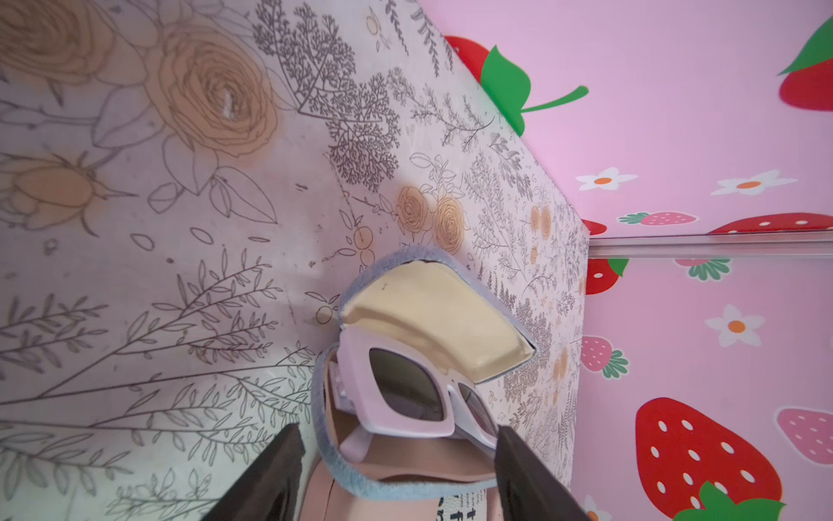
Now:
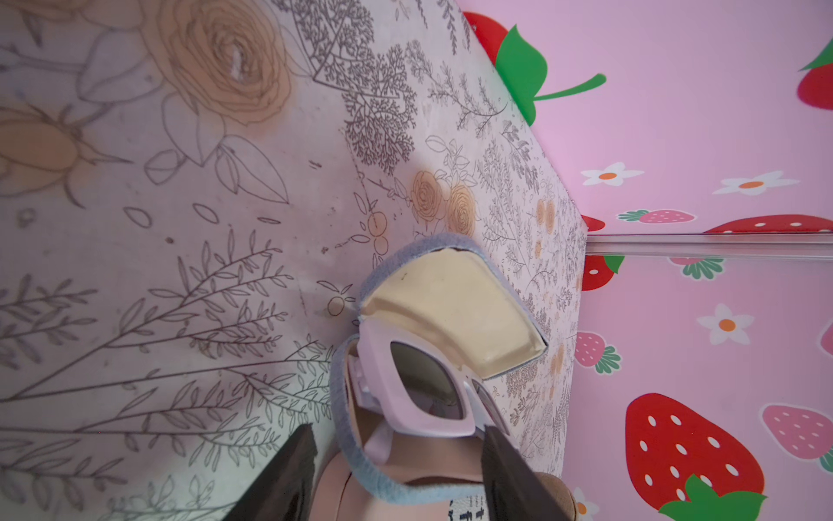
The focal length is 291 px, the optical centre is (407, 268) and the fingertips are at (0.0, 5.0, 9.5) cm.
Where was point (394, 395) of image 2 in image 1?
[368, 399]
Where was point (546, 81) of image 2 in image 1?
[531, 94]
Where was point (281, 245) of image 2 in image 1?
[270, 261]
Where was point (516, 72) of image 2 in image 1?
[501, 87]
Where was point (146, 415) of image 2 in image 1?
[150, 414]
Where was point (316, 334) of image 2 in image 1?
[305, 341]
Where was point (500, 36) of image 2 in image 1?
[483, 56]
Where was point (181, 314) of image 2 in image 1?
[180, 324]
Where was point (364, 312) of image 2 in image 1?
[345, 321]
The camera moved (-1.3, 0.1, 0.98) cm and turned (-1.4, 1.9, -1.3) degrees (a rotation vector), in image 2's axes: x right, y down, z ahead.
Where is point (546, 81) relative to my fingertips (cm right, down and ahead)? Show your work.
In image 1: (531, 94)
Lens distortion: small
Corrected for the turn = (531, 94) rotated by (1.4, -1.9, 1.3) degrees = (525, 89)
Parallax in x = 525 − 546 = -21 px
Pixels from centre = 525 − 407 = 118 px
Depth = (focal length × move right − pixels from centre × move ahead) ÷ parallax = (291 × (-1.3) − 118 × 0.98) ÷ (-21) = (-378.3 − 115.64) ÷ (-21) = -493.94 ÷ (-21) = 23.5 cm
Right of the camera ≈ 11.3 cm
Down from the camera ≈ -14.2 cm
From the fingertips = (right, down, depth) − fingertips = (11.3, -14.2, 23.5) − (0.0, 5.0, 9.5) = (11.3, -19.2, 14.0) cm
If I closed now, would that point be between the fingertips? no
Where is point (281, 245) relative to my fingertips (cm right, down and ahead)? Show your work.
In image 1: (270, 261)
Lens distortion: small
Corrected for the turn = (270, 261) rotated by (1.4, -1.9, 1.3) degrees = (258, 250)
Parallax in x = 258 − 281 = -23 px
Pixels from centre = 258 − 407 = -149 px
Depth = (focal length × move right − pixels from centre × move ahead) ÷ parallax = (291 × (-1.3) − (-149) × 0.98) ÷ (-23) = (-378.3 − (-146.02)) ÷ (-23) = -232.28 ÷ (-23) = 10.1 cm
Right of the camera = (x − centre x) × depth ÷ focal length = (281 − 407) × 10.1 ÷ 291 = -4.4 cm
Down from the camera = (y − centre y) × depth ÷ focal length = (245 − 268) × 10.1 ÷ 291 = -0.8 cm
From the fingertips = (right, down, depth) − fingertips = (-4.4, -0.8, 10.1) − (0.0, 5.0, 9.5) = (-4.4, -5.8, 0.6) cm
If I closed now, would that point be between the fingertips? no
